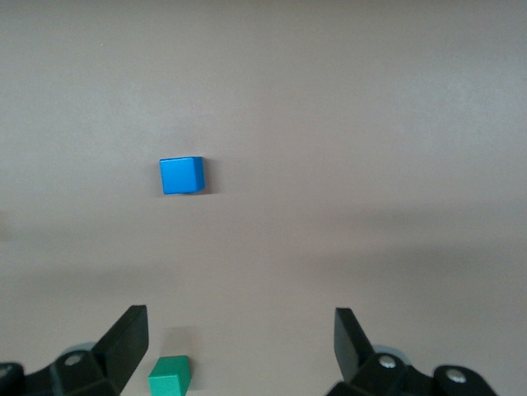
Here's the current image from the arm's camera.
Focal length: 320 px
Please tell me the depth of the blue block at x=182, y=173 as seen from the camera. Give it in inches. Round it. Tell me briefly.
Along the camera's viewing axis, the blue block at x=182, y=173 is 18in out.

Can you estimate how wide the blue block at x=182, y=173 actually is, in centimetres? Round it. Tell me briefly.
The true width of the blue block at x=182, y=173 is 6cm.

